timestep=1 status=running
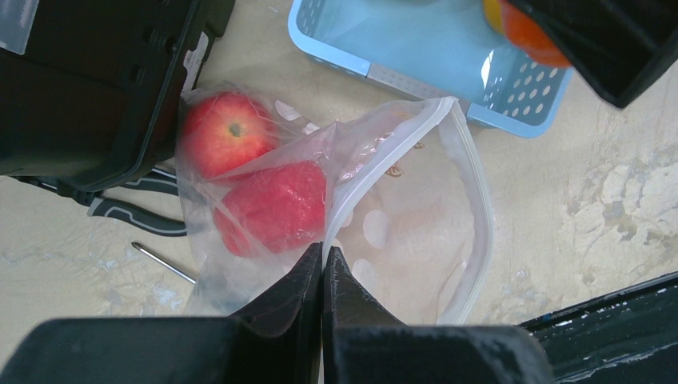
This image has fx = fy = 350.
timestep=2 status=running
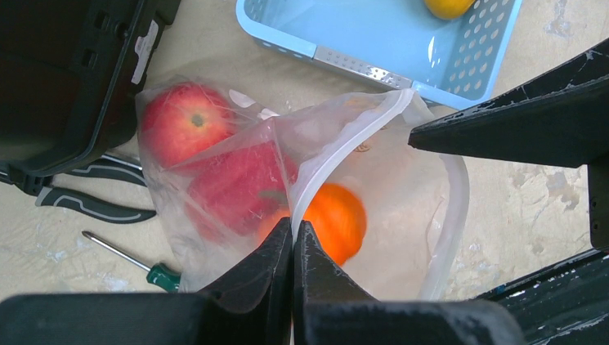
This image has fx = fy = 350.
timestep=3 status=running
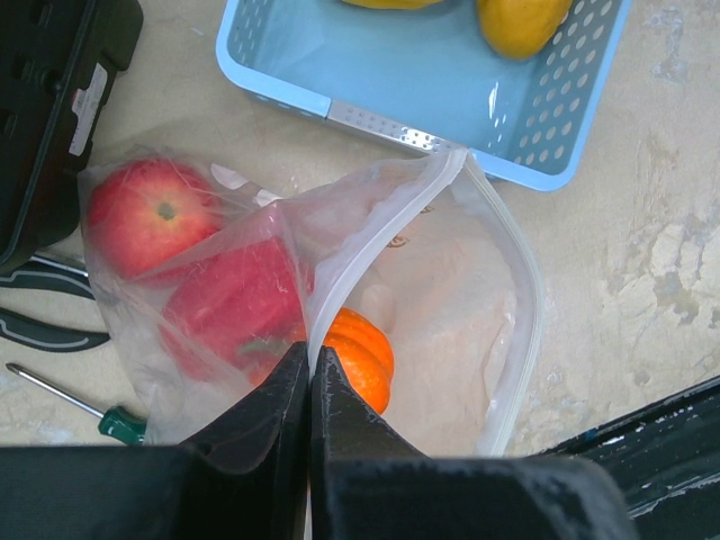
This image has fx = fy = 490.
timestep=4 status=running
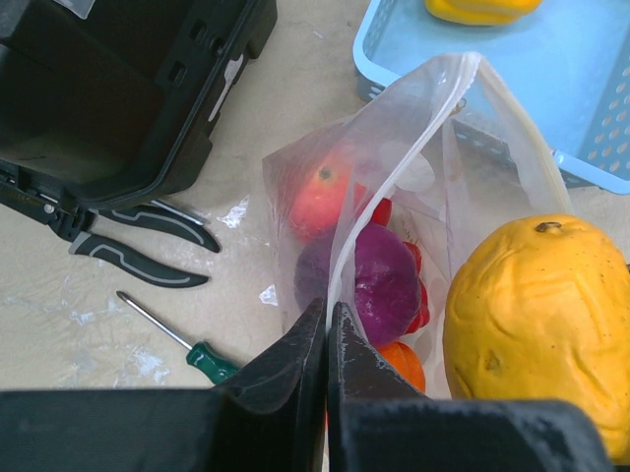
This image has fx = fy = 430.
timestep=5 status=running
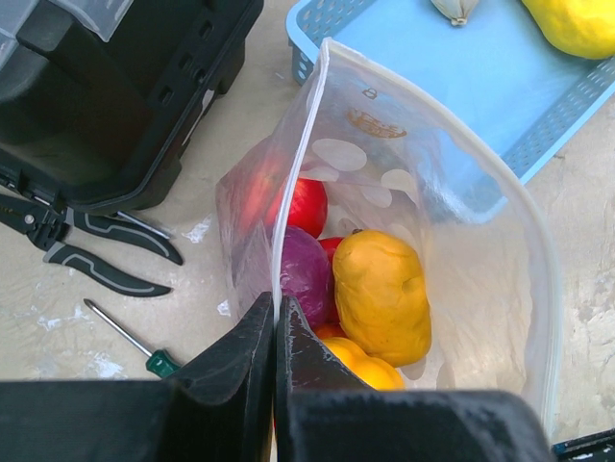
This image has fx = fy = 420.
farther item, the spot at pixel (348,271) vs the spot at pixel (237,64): spot at pixel (237,64)
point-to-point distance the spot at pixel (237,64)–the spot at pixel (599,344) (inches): 16.3
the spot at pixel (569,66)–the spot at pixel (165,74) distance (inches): 15.2
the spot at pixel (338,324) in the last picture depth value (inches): 10.5
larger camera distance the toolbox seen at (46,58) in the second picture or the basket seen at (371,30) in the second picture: basket
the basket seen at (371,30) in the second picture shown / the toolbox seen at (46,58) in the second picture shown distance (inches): 10.6
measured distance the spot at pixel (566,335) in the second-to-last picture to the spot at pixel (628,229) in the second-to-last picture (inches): 12.6
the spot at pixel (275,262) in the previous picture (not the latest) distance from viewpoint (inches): 13.4
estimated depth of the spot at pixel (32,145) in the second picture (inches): 7.8
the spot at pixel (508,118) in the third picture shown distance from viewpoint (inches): 14.0
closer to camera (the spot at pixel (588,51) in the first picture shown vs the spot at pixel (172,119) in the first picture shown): spot at pixel (588,51) in the first picture shown
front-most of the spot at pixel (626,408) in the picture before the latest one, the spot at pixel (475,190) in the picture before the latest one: spot at pixel (626,408) in the picture before the latest one
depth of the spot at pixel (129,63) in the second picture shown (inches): 9.4
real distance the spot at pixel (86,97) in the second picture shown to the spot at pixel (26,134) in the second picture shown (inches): 1.6
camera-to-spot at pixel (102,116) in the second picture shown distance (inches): 9.0
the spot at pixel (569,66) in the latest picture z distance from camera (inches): 16.0
